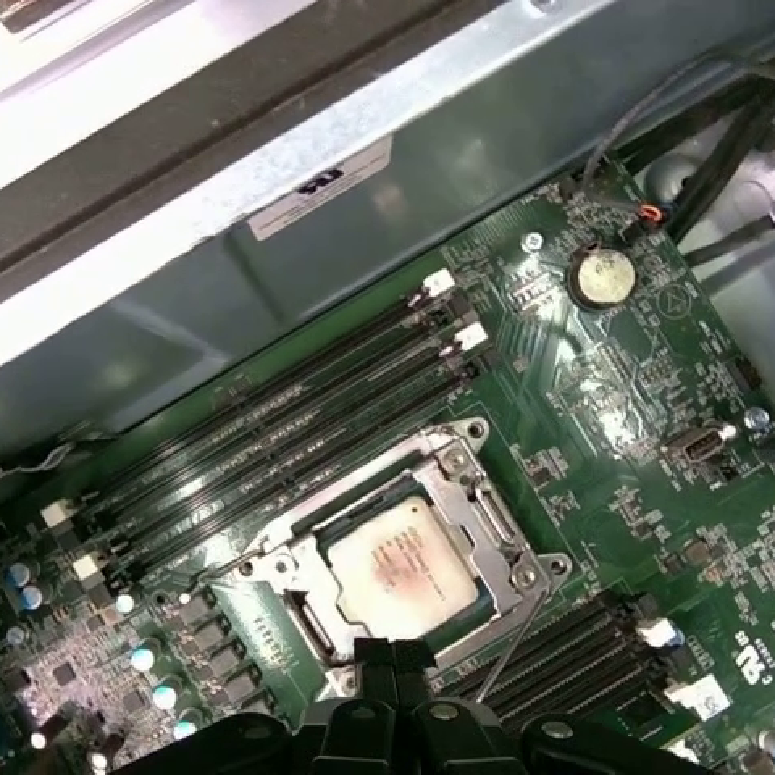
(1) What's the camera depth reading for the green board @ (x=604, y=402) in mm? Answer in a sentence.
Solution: The scene depth at the green board @ (x=604, y=402) is 226mm.
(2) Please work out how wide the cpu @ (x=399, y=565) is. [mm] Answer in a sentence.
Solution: To fit around the cpu @ (x=399, y=565), the fingers should spread 43mm.
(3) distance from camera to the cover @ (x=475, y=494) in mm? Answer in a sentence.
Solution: The camera is separated from the cover @ (x=475, y=494) by 218mm.
